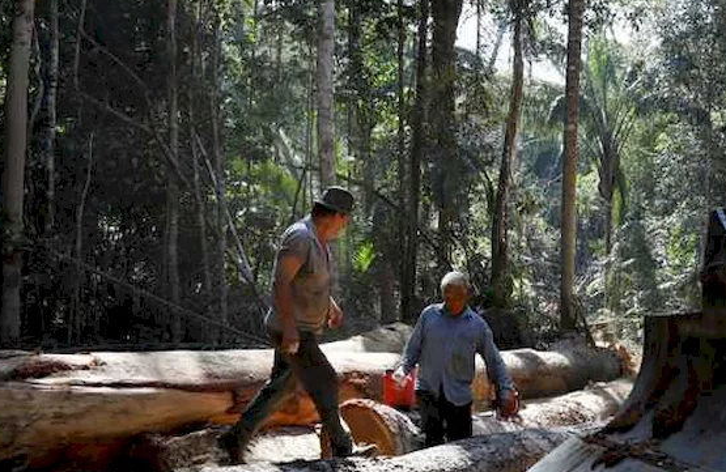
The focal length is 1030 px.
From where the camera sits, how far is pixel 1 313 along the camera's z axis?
12889 millimetres

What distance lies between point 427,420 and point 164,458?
1.89 m

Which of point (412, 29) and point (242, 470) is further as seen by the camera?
point (412, 29)

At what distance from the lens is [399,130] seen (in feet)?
61.2

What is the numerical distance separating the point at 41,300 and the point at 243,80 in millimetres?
14766

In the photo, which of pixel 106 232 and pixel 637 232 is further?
pixel 637 232

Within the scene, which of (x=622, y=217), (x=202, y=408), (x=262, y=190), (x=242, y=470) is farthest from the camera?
(x=622, y=217)

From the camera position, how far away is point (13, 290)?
42.2 ft

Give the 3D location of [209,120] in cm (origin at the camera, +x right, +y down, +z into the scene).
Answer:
(-303, -229, 2107)

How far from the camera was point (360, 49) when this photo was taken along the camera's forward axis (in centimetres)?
2102

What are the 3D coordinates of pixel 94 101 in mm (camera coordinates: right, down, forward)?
(-4710, -2364, 18807)

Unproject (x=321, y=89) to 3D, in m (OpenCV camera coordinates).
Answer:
(-0.61, -2.17, 15.58)

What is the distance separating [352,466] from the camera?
5.86 meters

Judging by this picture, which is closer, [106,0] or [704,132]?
[106,0]

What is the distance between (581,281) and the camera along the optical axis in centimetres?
3179

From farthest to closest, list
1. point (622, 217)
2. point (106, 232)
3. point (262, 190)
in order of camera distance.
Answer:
point (622, 217), point (262, 190), point (106, 232)

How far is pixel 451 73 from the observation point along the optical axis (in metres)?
18.5

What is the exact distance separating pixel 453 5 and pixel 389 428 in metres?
12.9

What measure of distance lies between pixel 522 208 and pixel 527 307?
11.8 feet

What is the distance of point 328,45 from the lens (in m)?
15.6

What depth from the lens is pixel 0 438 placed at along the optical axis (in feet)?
19.5

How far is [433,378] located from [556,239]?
1175 inches

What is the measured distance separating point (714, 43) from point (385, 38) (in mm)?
13224
